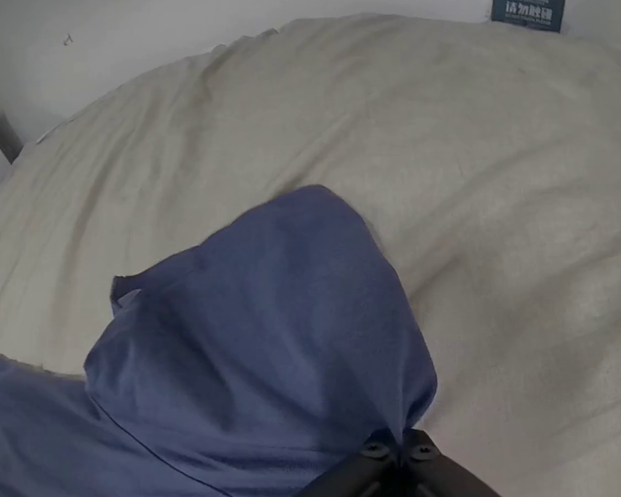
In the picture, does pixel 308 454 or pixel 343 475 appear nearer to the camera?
pixel 343 475

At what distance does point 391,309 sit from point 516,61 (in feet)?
1.343

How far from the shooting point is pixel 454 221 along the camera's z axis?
17.1 centimetres

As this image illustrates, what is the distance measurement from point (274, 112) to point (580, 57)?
495mm

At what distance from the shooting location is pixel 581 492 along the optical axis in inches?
2.71

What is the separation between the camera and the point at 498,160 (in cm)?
19.5

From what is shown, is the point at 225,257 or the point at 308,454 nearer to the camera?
the point at 308,454

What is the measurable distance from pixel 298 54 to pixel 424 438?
505 mm

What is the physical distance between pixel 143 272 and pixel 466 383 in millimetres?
220

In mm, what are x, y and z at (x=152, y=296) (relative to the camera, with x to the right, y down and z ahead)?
(-104, 26, 190)

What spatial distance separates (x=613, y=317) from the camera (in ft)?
0.344

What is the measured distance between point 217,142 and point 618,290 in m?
0.345

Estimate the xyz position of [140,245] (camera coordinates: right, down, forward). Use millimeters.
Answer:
(-141, -7, 241)

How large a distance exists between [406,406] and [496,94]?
308mm

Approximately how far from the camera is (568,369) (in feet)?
0.332

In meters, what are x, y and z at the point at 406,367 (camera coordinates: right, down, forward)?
(0.037, 0.047, 0.114)

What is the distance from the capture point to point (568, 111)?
22.3cm

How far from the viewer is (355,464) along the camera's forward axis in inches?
2.96

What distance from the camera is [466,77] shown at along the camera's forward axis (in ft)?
0.956

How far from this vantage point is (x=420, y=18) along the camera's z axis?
516 mm

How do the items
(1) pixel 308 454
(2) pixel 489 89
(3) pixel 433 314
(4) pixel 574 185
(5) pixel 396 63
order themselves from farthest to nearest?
(5) pixel 396 63
(2) pixel 489 89
(4) pixel 574 185
(3) pixel 433 314
(1) pixel 308 454

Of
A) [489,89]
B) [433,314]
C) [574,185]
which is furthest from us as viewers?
[489,89]

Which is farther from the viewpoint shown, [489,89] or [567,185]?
[489,89]
